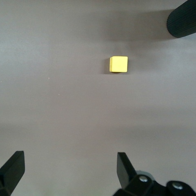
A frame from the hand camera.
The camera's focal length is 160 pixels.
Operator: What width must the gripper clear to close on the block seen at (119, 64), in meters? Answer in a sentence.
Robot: The block seen at (119, 64) has a width of 0.059m.
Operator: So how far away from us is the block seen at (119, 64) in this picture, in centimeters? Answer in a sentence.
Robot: The estimated depth of the block seen at (119, 64) from the camera is 50.8cm.
